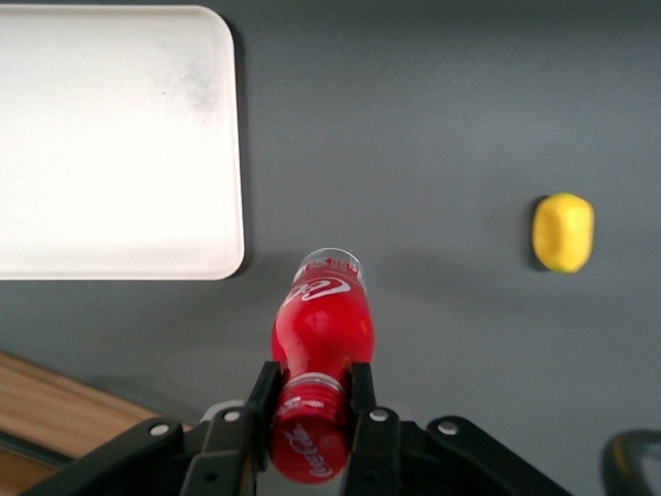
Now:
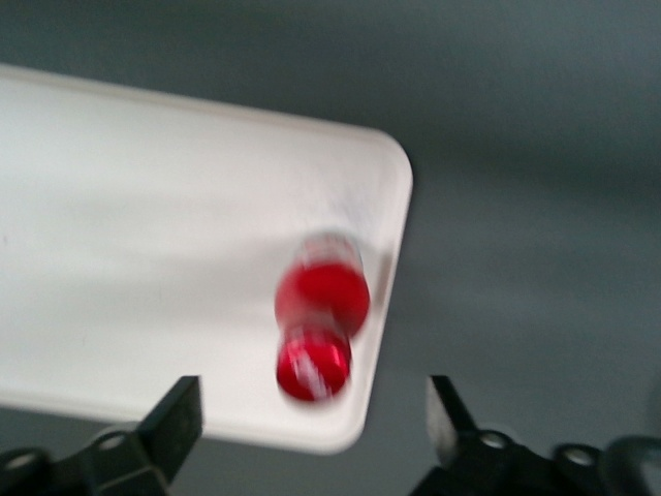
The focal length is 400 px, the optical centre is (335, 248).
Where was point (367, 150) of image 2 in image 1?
[196, 24]
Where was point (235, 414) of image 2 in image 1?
[147, 264]
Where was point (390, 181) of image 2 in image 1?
[221, 46]
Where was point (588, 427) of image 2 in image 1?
[434, 231]
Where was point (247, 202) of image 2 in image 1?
[115, 85]
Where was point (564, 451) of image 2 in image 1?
on the gripper
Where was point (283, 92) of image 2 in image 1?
out of view
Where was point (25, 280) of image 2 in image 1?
out of view
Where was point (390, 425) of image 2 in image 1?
[271, 254]
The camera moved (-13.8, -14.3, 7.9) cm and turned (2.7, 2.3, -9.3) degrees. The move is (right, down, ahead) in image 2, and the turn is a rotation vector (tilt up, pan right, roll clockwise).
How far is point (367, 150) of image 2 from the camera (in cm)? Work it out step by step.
In image 1: (196, 24)
Lens distortion: small
Without the rotation = (196, 24) rotated by (-2.7, -2.3, 9.3) degrees = (218, 25)
Shift in x = 218 - 367 = -149 px
Pixels from centre = 218 - 335 = -117 px
Depth = (focal length * move right - pixels from centre * move ahead) / shift = (400 * (-13.8) - (-117) * 7.9) / (-149) = (-5520 - (-924.3)) / (-149) = -4595.7 / (-149) = 30.8 cm
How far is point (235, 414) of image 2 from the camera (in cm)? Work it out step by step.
In image 1: (147, 264)
Lens distortion: small
Without the rotation = (147, 264) rotated by (-2.7, -2.3, 9.3) degrees = (125, 251)
Shift in y = 251 - 414 = -163 px
Pixels from centre = 251 - 248 = 3 px
Depth = (focal length * move down - pixels from centre * move ahead) / shift = (400 * (-14.3) - 3 * 7.9) / (-163) = (-5720 - 23.7) / (-163) = -5743.7 / (-163) = 35.2 cm
